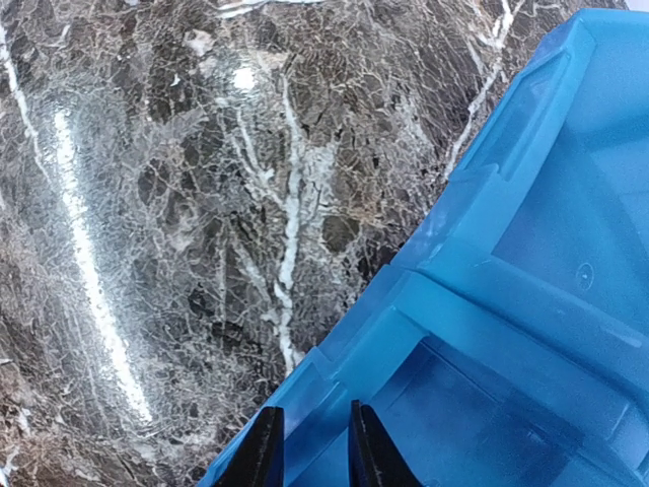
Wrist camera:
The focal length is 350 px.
### Can you estimate how far the spot at pixel <533, 231> is from the spot at pixel <121, 291> in inches? Digits only.
8.0

### How much distance separates the camera from the spot at pixel <304, 251> in inches? Digits only.
5.8

### i need the depth for the spot at pixel <177, 129>
Give it in inches. Digits only.
5.5

### How far from the spot at pixel <389, 85> is the spot at pixel <541, 342> in inches? Digits only.
5.1

